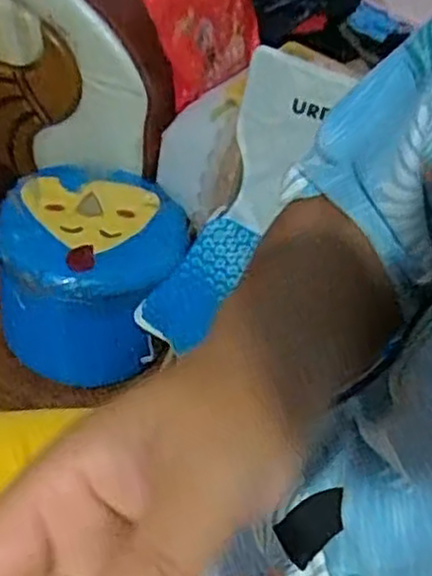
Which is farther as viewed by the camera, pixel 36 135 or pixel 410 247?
pixel 36 135

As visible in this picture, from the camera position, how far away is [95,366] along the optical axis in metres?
1.160

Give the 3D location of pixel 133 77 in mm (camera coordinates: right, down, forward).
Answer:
(-140, -349, 1215)

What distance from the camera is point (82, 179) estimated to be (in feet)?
4.002

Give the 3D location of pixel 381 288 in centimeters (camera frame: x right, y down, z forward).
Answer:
(8.2, 0.1, 36.5)

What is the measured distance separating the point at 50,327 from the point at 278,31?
66.9 cm

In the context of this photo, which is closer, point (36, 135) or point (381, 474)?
point (381, 474)

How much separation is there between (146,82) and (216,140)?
0.161m

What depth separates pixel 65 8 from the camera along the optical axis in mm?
1160

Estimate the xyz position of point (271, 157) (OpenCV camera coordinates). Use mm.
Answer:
(78, -188, 1068)

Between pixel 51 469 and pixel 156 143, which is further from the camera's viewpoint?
pixel 156 143

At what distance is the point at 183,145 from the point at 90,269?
28.9 centimetres

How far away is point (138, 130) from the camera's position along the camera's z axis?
4.064 feet

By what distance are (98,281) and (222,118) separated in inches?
13.23

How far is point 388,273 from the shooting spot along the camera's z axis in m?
0.365

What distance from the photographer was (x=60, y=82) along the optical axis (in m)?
1.209

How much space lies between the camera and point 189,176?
1226mm

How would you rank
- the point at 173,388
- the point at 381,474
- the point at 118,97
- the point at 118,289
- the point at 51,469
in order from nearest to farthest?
1. the point at 51,469
2. the point at 173,388
3. the point at 381,474
4. the point at 118,289
5. the point at 118,97

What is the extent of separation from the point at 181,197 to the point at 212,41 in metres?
0.252

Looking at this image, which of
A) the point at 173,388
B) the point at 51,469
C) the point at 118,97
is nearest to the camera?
the point at 51,469

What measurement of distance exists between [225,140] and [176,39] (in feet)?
0.570

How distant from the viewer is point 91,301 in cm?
106.3

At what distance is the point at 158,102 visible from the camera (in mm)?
1233
